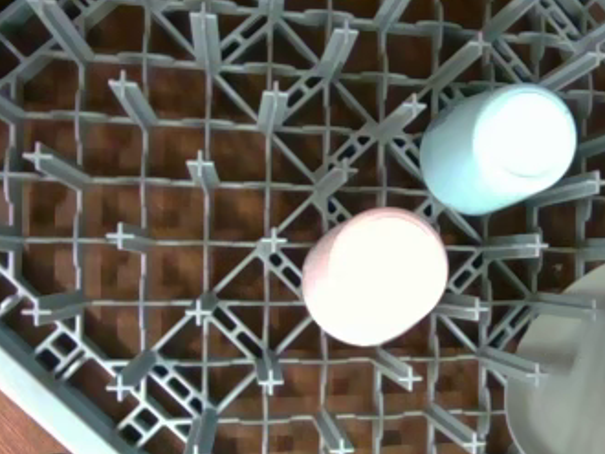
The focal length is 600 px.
Which half of the photo should I crop off to keep the light-blue cup at (499, 141), right or left?
1: left
2: right
Answer:
1
To tow the light-blue cup at (499, 141) closer to the centre of the photo, which side of it should the rope be tied to, right or left?
1: right
2: left
Answer:
2
